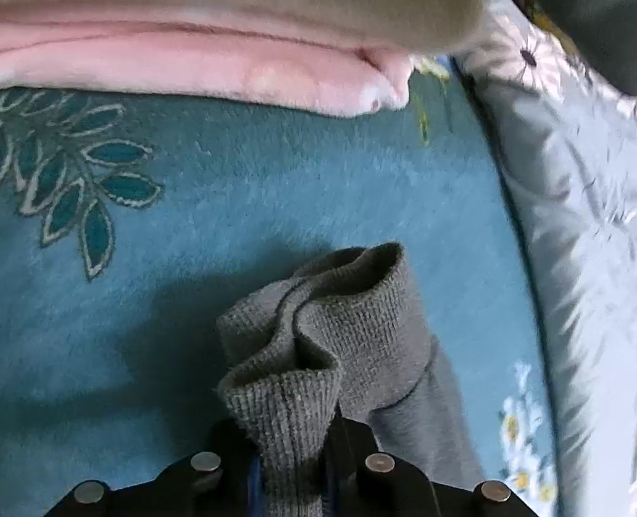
what is distance between the teal blanket at x=46, y=324 and the grey garment at x=410, y=398
A) 0.02 m
B) 0.07 m
C) 0.03 m
D) 0.13 m

D)

Depth of the teal blanket at x=46, y=324 from the viewer?
A) 0.06 m
B) 0.10 m
C) 0.02 m
D) 0.04 m

B)

Depth of the pale blue quilt at x=595, y=237 from the viewer?
A) 0.50 m
B) 0.34 m

B)

Distance of the grey garment at x=410, y=398 from the lens?
A) 0.14 m
B) 0.06 m

A)

From where the camera stands, is the surface at x=171, y=147 or the surface at x=218, y=1 closer?
A) the surface at x=171, y=147
B) the surface at x=218, y=1

B)

